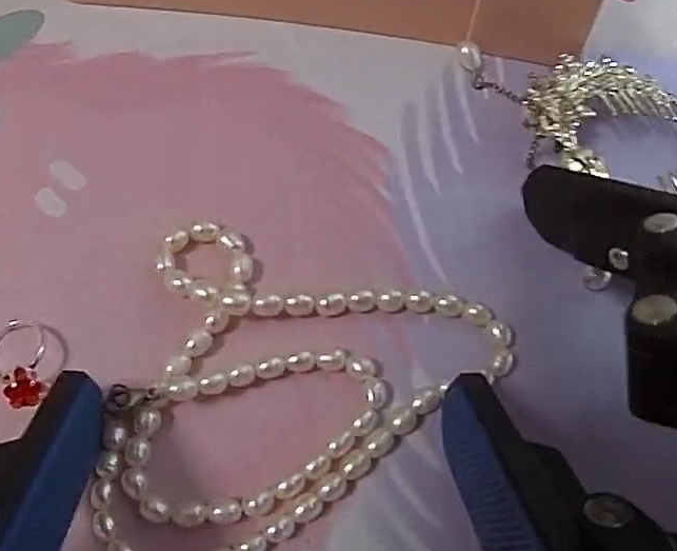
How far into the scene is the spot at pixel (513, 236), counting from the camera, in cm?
15.6
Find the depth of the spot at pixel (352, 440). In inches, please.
5.0
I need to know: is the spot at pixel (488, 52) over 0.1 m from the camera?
Yes
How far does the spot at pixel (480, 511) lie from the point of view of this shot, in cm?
10.4
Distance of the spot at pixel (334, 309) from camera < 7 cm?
No
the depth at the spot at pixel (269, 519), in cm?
11.9
